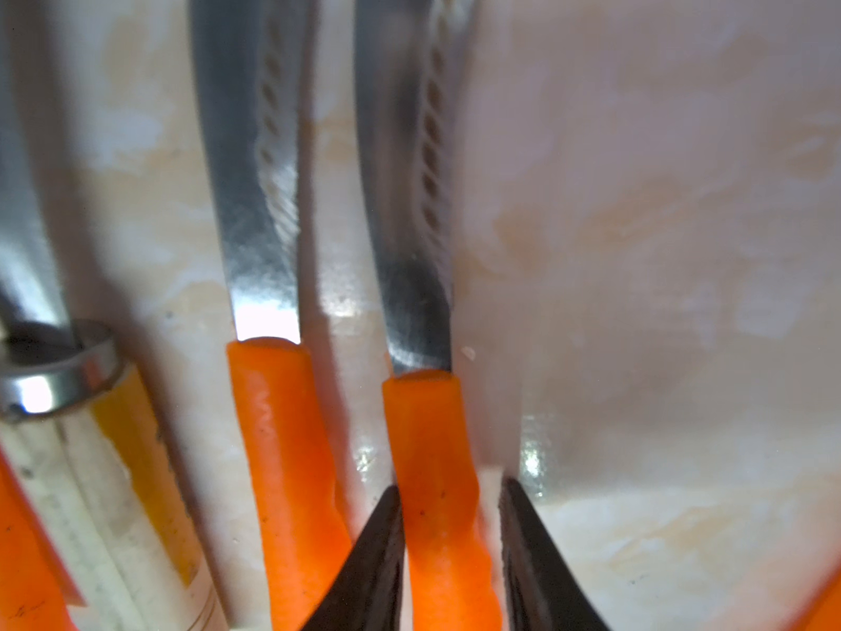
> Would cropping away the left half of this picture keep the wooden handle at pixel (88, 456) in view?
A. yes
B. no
B
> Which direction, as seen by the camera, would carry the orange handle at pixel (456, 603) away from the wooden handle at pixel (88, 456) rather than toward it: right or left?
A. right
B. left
A
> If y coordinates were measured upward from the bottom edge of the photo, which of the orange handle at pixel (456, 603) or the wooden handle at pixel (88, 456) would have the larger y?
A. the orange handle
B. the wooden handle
B
